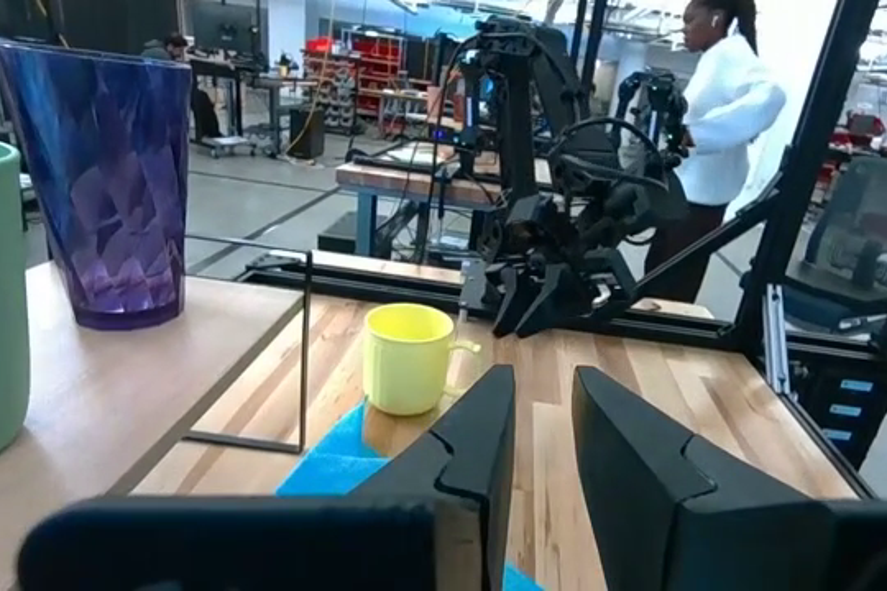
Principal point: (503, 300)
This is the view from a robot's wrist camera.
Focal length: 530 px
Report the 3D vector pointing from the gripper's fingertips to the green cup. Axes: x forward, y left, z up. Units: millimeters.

(93, 203, 15)

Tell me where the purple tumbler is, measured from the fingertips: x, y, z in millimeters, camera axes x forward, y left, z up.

(163, 219, 121)

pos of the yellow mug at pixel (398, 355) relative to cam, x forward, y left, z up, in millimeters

(495, 97, -51)

